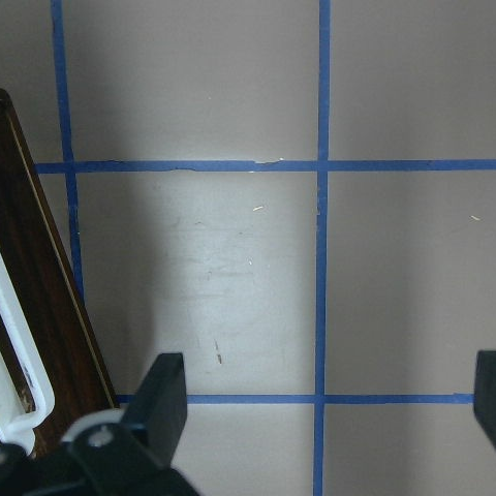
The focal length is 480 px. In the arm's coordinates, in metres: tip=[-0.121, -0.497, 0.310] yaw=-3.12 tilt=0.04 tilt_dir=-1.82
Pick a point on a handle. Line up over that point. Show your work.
Handle: pixel (13, 424)
Where the gripper would land: (310, 234)
Gap right in the picture ≈ -0.203 m
Gap up in the picture ≈ -0.105 m
Picture right, in the arm's axes = (cos(yaw), sin(yaw)) = (cos(-3.12), sin(-3.12)) = (-1.000, -0.022)
Picture up, in the arm's axes = (-sin(yaw), cos(yaw)) = (0.022, -1.000)
Move = gap right × picture right + gap up × picture up = -0.203 × (-1.000, -0.022) + (-0.105) × (0.022, -1.000) = (0.201, 0.109) m
Goal = tip + move = (-0.121, -0.497) + (0.201, 0.109) = (0.080, -0.388) m
Length of the move = √(0.201² + 0.109²) = 0.229 m
Already lined up (within 0.02 m)? 0.229 ≥ 0.02, so no
